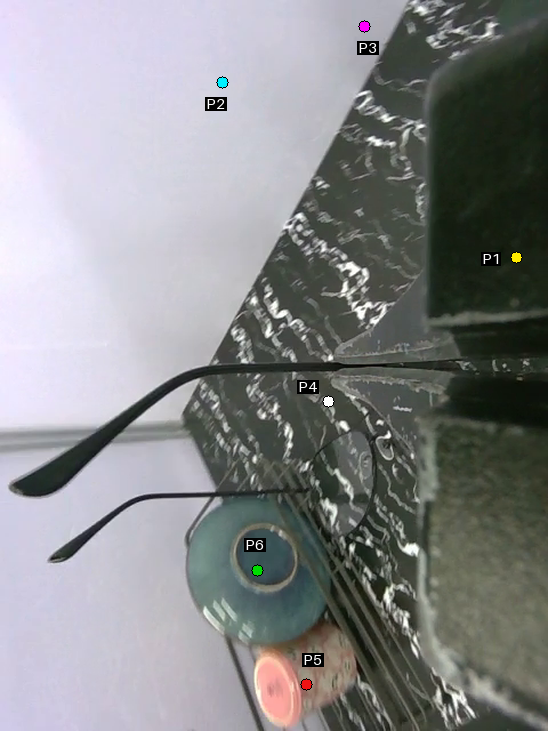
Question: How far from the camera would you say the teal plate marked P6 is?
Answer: ~0.616 m

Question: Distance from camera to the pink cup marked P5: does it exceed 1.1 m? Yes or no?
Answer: No

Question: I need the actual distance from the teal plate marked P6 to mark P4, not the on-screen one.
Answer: ~0.266 m

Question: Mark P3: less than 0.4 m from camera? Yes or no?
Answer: No

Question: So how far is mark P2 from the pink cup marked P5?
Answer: ~0.778 m

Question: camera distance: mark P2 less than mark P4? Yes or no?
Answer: Yes

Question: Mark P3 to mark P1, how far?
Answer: ~0.756 m

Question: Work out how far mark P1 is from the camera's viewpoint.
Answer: ~0.030 m

